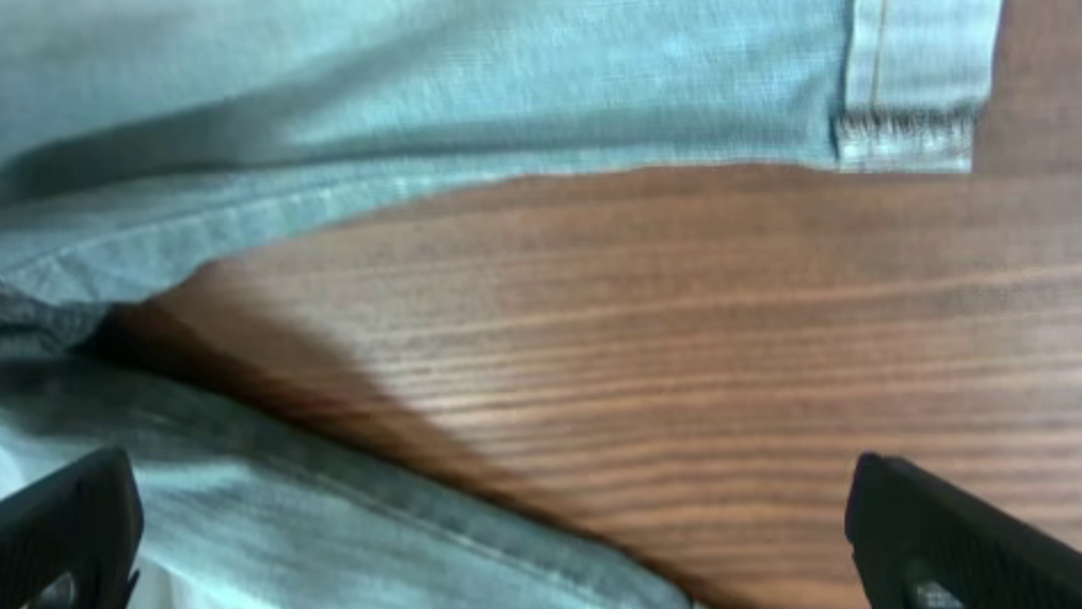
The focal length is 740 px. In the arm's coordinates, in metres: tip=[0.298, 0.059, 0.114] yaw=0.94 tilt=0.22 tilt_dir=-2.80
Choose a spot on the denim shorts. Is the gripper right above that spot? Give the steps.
Denim shorts: pixel (179, 33)
Spot straight below the gripper: (592, 210)
Offset right in the image: about -0.126 m
Offset up in the image: about 0.048 m
Image right, in the arm's axes = (cos(yaw), sin(yaw)) = (cos(0.94), sin(0.94)) = (0.590, 0.808)
Image up, in the arm's axes = (-sin(yaw), cos(yaw)) = (-0.808, 0.590)
Move = offset right * image right + offset up * image up = -0.126 * (0.590, 0.808) + 0.048 * (-0.808, 0.590) = (-0.113, -0.073) m
Goal = tip + move = (0.298, 0.059) + (-0.113, -0.073) = (0.185, -0.014) m
Length of the move = sqrt((-0.113)^2 + (-0.073)^2) = 0.135 m
Lined up (within 0.02 m)? 0.135 >= 0.02, so no
